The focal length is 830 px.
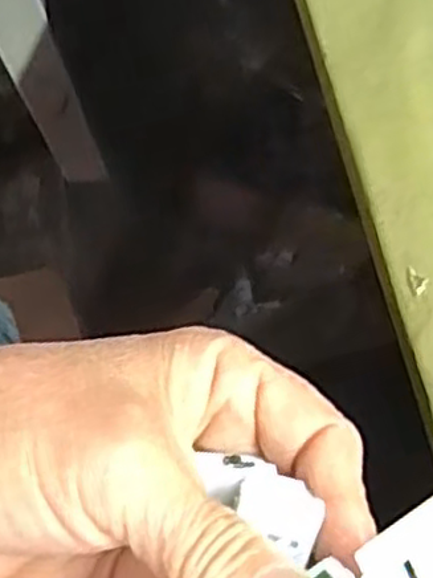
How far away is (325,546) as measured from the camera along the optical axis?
192mm

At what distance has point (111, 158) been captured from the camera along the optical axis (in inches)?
36.23

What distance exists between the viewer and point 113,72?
0.889 meters

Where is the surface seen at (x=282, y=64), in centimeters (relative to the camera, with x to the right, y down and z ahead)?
(7.2, -24.2, 86.9)

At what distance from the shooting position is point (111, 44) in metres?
0.872

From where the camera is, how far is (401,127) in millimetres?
270

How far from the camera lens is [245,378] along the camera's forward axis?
0.703ft

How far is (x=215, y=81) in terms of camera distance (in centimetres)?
88.7

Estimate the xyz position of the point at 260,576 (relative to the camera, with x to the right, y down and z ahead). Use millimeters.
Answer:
(9, 58, 177)

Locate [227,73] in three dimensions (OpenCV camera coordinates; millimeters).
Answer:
(12, -235, 883)

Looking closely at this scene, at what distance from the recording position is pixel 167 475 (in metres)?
0.181

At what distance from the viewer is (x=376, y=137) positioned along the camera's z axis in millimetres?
271
